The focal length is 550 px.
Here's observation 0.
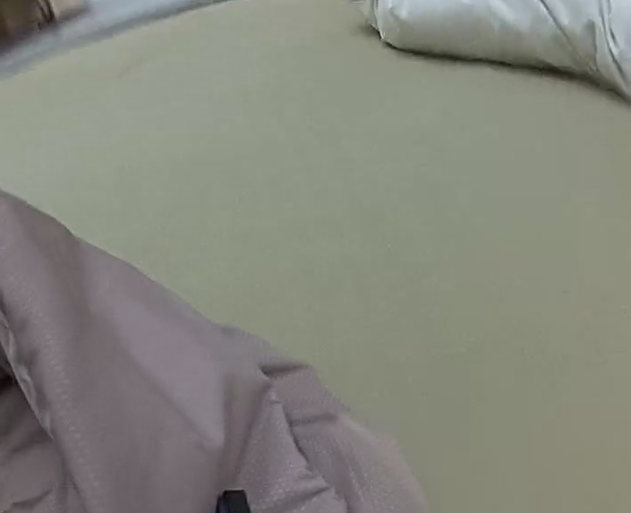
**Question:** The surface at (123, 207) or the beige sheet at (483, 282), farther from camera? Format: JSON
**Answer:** {"value": "surface at (123, 207)"}

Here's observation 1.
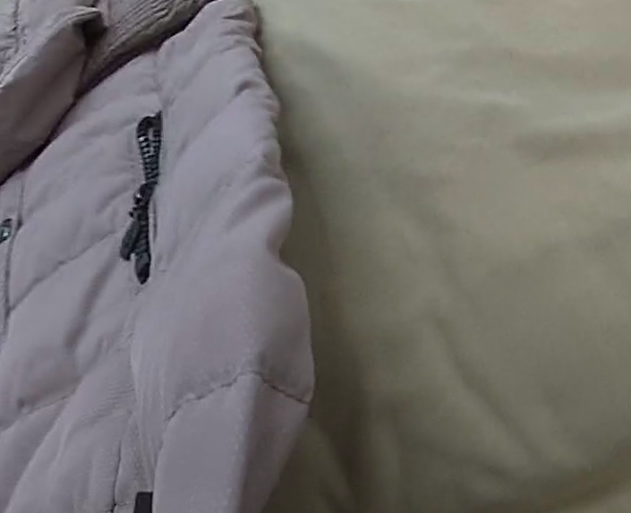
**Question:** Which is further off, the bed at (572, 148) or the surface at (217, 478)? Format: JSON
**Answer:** {"value": "bed at (572, 148)"}

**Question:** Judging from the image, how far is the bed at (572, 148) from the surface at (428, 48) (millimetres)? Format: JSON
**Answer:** {"value_mm": 91}

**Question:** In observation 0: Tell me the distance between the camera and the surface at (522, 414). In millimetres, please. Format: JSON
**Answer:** {"value_mm": 178}

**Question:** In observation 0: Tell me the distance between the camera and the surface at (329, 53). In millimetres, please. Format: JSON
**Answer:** {"value_mm": 565}

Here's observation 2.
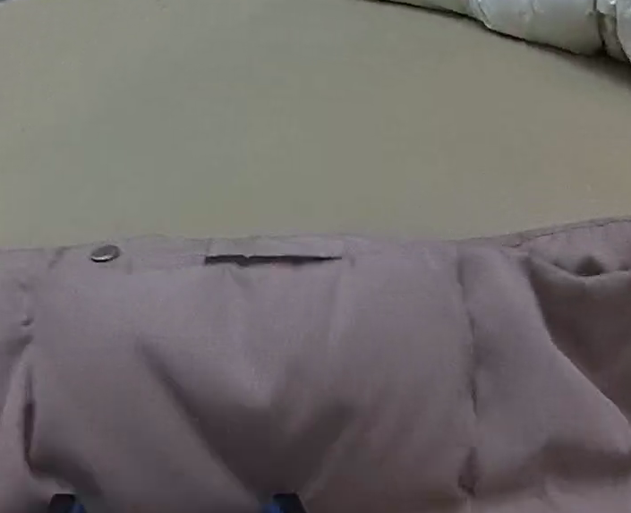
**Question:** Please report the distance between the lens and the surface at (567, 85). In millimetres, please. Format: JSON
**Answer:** {"value_mm": 544}

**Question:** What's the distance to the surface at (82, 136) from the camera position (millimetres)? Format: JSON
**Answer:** {"value_mm": 483}

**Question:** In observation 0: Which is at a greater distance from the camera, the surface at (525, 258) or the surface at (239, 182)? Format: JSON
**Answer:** {"value": "surface at (239, 182)"}

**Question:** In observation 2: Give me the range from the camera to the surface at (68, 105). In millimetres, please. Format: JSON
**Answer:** {"value_mm": 555}

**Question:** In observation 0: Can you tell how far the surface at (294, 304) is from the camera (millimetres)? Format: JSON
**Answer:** {"value_mm": 239}

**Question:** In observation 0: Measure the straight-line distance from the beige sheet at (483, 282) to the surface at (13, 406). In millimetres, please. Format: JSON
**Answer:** {"value_mm": 201}

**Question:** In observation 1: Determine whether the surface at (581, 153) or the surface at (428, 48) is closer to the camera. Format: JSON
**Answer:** {"value": "surface at (581, 153)"}

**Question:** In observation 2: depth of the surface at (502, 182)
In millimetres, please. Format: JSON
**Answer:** {"value_mm": 394}

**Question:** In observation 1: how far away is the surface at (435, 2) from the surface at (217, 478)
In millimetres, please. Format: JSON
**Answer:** {"value_mm": 265}

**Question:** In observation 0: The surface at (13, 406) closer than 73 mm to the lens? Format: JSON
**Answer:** {"value": false}

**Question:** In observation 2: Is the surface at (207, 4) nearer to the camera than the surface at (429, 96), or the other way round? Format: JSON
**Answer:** {"value": "surface at (429, 96)"}

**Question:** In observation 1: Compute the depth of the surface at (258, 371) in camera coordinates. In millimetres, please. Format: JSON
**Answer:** {"value_mm": 108}

